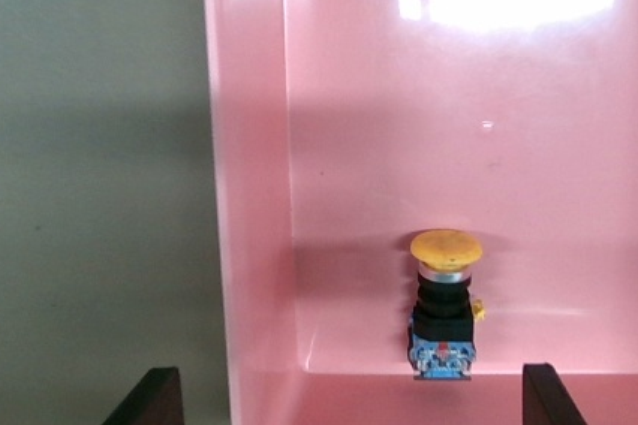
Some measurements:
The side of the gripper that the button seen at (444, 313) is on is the right.
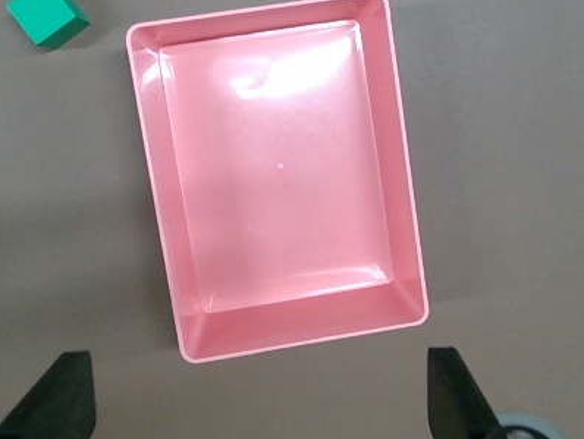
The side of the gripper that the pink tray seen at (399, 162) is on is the right.
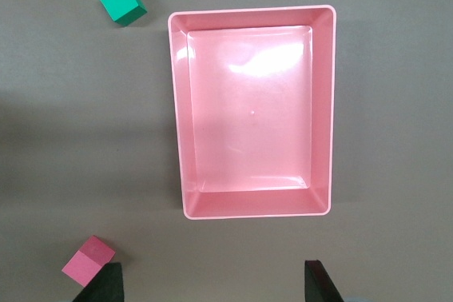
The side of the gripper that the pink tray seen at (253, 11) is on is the right.
